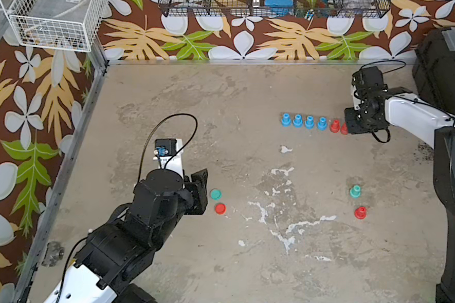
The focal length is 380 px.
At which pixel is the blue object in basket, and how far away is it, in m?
(278, 3), 0.964 m
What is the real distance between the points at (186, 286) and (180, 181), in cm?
37.2
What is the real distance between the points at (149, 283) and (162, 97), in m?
0.527
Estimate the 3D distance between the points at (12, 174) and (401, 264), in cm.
88.9
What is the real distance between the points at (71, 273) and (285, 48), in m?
0.903
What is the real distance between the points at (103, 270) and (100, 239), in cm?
4.4
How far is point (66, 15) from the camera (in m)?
0.830
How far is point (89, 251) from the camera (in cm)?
51.8
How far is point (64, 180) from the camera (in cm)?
101.3
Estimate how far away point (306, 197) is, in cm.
93.8
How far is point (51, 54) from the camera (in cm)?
99.3
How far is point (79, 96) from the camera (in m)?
1.152
